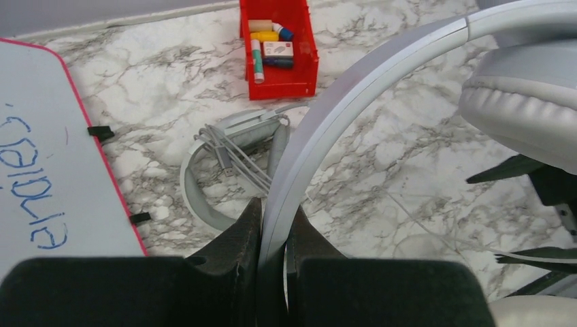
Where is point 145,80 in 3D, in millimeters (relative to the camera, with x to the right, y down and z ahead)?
(-256, -152, 515)

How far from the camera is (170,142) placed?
0.50 m

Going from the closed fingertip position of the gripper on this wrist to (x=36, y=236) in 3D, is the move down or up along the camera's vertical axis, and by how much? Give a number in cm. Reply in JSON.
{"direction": "down", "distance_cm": 6.2}

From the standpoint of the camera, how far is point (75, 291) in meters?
0.03

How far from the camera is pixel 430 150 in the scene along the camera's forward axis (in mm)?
595

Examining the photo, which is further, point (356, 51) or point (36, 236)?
point (356, 51)

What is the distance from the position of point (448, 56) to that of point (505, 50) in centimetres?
65.5

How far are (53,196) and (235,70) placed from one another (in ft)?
1.14

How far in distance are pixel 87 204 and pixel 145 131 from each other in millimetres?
150

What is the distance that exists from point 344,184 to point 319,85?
20.1cm

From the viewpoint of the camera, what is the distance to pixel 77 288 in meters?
0.03

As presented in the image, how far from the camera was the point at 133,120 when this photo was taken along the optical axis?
49.6cm

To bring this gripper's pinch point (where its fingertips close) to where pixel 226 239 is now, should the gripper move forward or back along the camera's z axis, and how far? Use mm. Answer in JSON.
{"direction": "back", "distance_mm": 58}

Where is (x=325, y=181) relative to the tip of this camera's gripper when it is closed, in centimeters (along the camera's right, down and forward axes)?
(7.0, 0.8, 38.9)

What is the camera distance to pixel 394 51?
86mm

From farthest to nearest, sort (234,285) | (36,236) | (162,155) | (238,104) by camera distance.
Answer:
(238,104), (162,155), (36,236), (234,285)

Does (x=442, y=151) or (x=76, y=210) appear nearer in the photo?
(x=76, y=210)

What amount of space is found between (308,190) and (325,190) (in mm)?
32

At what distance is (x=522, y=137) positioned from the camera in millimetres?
102

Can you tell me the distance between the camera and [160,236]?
1.526 feet

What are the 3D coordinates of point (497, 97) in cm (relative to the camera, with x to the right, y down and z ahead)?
(7.3, -2.5, 10.4)

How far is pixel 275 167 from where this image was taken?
1.401 ft

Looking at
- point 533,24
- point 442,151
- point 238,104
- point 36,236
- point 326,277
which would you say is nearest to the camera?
point 326,277

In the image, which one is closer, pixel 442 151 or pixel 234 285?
pixel 234 285

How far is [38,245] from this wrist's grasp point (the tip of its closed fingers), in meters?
0.35

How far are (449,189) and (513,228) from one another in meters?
0.16

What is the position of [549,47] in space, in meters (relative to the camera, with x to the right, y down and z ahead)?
(0.083, -0.038, 0.094)
